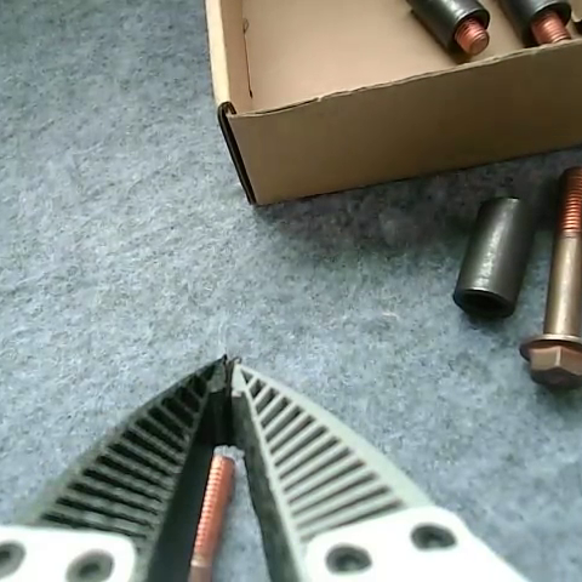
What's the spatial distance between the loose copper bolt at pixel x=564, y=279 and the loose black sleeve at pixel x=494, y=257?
Best guess: 2.2 centimeters.

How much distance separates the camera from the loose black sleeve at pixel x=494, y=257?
Somewhere near 16.3 centimeters.

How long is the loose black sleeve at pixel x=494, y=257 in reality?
About 3.8 centimeters.

